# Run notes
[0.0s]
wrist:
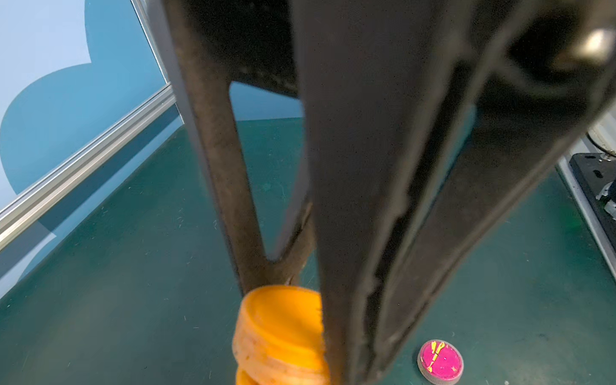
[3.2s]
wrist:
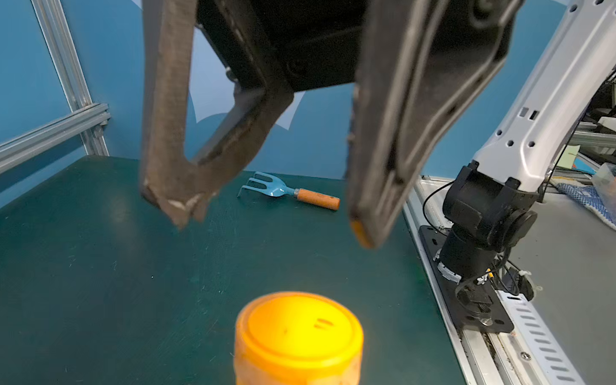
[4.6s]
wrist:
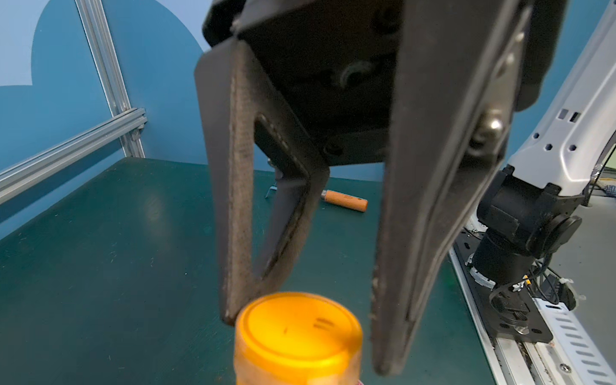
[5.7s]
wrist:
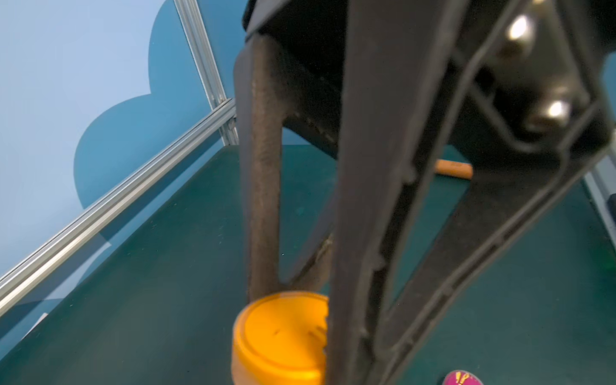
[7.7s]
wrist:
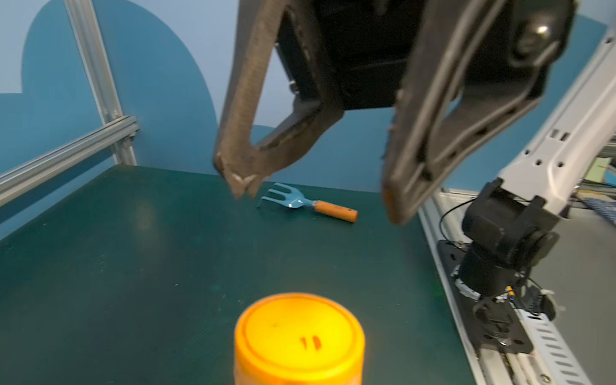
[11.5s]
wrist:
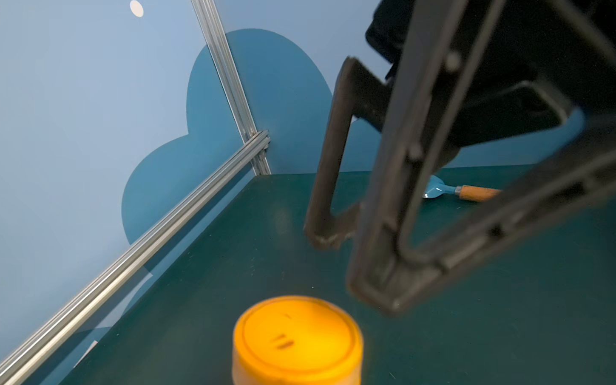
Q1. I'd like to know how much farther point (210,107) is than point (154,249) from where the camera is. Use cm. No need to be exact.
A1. approximately 16 cm

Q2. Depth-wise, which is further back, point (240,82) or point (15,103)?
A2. point (240,82)

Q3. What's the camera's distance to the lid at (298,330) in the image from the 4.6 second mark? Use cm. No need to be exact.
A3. approximately 7 cm

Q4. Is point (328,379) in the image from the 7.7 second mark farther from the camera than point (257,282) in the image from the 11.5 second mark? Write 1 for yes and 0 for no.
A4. 0

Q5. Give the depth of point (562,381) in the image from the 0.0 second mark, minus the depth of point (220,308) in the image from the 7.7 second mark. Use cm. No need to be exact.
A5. -13 cm

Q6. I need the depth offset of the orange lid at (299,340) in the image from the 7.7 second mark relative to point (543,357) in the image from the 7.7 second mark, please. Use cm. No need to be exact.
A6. approximately -28 cm

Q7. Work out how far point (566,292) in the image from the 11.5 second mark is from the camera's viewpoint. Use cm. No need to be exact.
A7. approximately 33 cm

